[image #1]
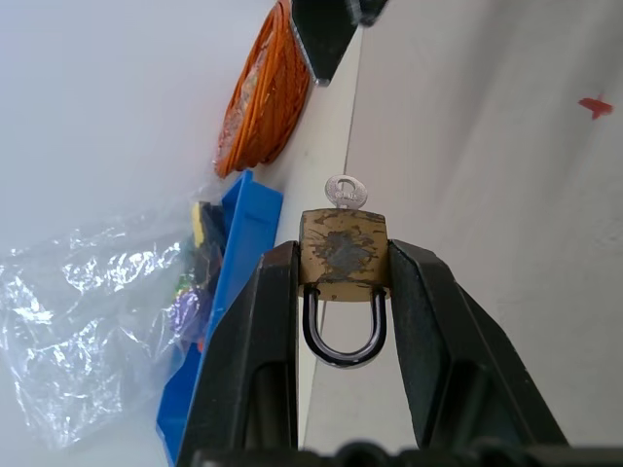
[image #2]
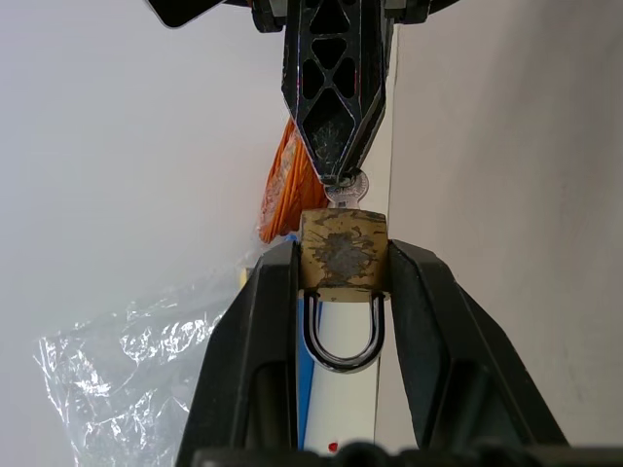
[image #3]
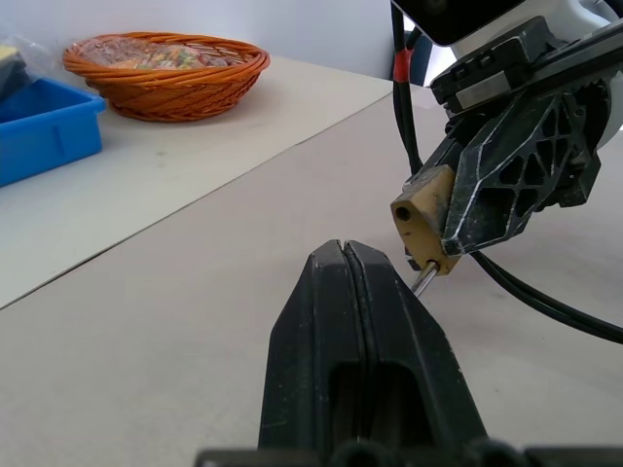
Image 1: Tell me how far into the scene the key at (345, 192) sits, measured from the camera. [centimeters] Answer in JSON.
{"answer_cm": 11.4}
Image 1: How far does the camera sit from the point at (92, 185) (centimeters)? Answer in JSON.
{"answer_cm": 59.7}
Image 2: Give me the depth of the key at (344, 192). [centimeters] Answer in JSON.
{"answer_cm": 10.7}
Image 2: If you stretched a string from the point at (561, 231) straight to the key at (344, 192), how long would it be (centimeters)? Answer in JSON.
{"answer_cm": 12.3}
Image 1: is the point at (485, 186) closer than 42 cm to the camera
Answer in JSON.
{"answer": true}
